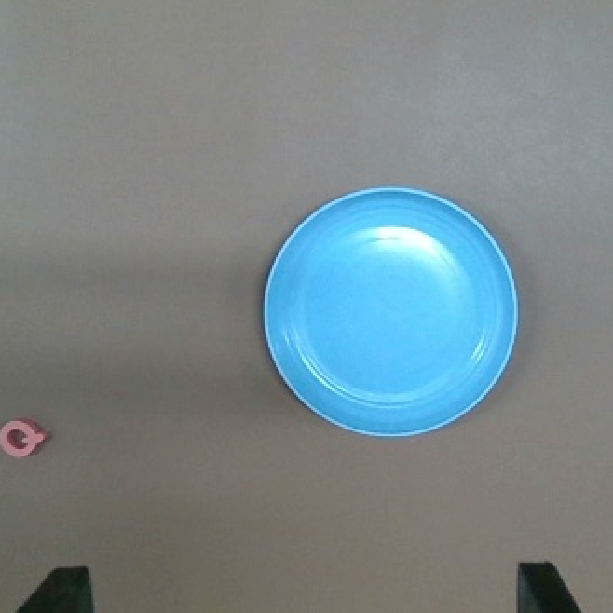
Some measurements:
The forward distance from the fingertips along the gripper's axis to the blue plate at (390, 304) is 421 mm.
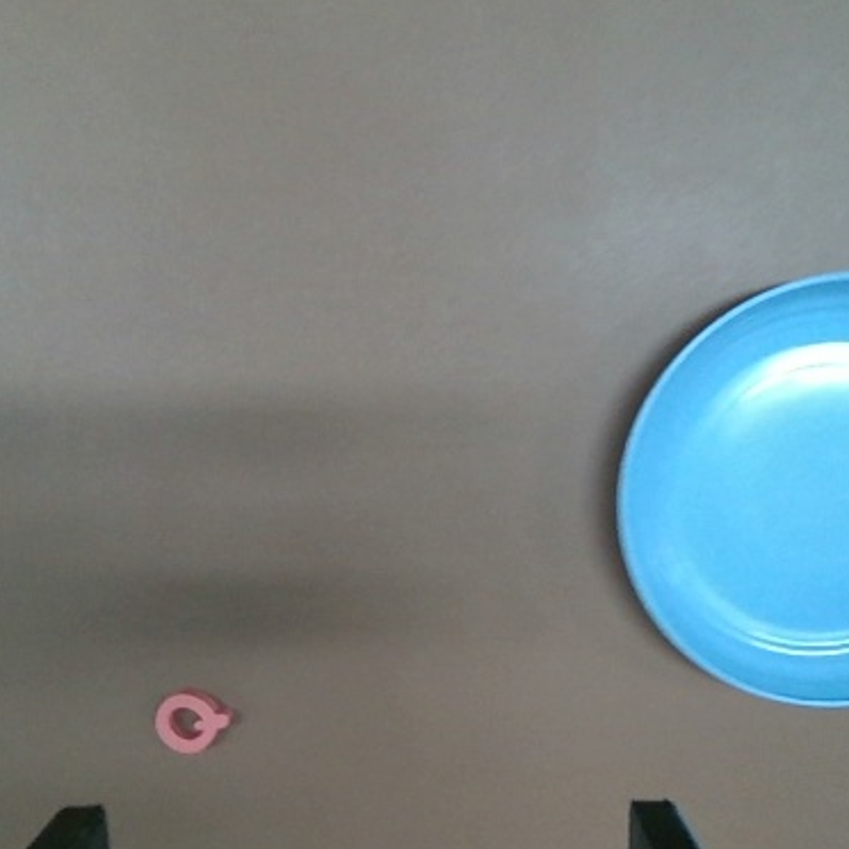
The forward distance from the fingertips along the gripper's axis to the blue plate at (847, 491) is 251 mm.
